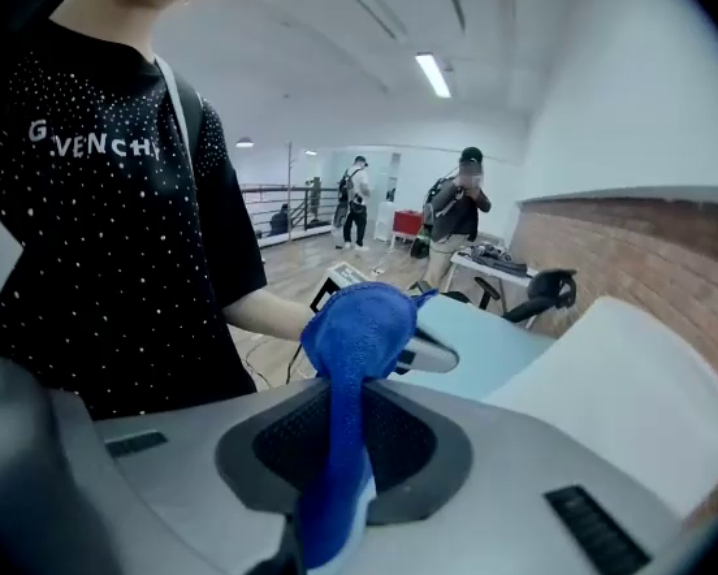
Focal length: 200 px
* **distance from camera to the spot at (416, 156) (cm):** 396.9
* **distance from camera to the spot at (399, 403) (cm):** 7.7
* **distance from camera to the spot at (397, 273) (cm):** 307.6
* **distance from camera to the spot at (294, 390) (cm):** 8.5
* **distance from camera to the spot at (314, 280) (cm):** 263.0
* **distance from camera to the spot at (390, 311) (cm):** 11.2
